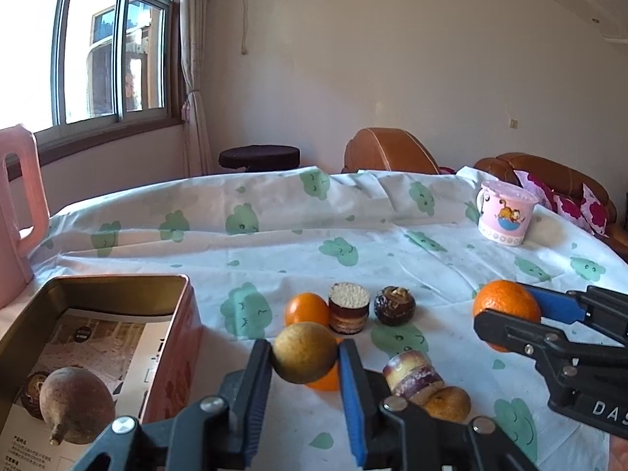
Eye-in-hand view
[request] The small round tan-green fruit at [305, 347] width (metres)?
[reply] 0.025 metres, roughly.
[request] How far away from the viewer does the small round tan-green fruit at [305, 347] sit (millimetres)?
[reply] I'd say 108 millimetres.
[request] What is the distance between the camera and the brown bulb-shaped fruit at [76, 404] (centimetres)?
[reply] Roughly 11.0 centimetres from the viewpoint.
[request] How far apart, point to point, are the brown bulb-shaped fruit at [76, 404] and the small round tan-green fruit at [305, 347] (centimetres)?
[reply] ~12.7 centimetres
